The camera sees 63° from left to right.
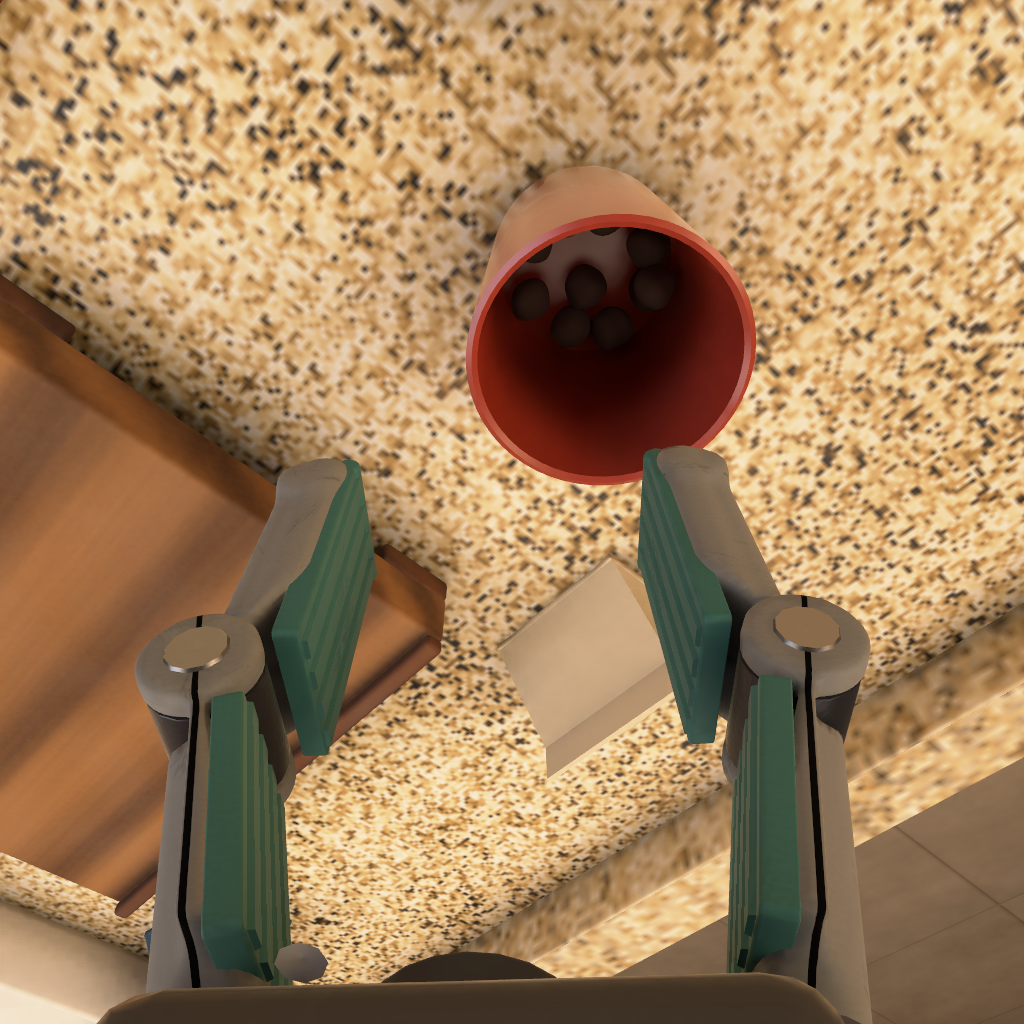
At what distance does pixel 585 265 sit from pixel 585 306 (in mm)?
11

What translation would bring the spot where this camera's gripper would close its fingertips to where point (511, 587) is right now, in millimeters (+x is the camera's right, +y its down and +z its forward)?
(1, 21, 178)

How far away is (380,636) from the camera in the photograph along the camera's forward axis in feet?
0.935

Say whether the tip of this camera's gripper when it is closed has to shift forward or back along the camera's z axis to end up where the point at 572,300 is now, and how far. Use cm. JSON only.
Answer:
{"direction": "forward", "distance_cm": 9.8}

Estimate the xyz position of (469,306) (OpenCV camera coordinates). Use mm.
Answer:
(-13, -63, 253)

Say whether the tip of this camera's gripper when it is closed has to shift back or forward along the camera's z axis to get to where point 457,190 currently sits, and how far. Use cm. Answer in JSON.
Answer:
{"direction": "forward", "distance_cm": 9.8}

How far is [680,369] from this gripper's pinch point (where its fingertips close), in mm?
103

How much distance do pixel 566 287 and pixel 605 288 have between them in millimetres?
11

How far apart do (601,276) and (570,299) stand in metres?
0.011

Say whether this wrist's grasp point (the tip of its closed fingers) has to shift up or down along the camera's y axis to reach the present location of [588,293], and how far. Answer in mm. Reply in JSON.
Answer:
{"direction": "up", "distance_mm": 68}

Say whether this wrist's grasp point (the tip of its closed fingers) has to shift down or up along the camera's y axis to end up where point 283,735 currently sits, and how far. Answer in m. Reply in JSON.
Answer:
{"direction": "down", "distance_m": 0.023}

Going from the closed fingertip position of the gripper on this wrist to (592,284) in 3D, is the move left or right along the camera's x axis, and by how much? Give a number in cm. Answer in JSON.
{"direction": "right", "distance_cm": 2.4}

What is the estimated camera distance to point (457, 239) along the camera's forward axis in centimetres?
24.2

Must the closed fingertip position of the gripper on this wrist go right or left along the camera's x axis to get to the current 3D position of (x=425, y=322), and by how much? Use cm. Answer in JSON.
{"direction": "left", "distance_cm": 2.6}

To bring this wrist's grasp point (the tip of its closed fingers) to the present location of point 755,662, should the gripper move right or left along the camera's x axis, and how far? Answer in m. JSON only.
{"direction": "right", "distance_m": 0.030}

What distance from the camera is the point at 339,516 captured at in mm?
127

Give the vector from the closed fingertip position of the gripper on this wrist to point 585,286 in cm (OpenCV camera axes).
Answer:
(2.2, -7.0, 9.4)

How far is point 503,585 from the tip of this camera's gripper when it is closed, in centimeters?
17.9

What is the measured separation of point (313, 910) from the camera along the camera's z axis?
1.421 ft

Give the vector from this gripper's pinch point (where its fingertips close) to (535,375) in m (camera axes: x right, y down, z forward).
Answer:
(0.008, -0.045, 0.094)
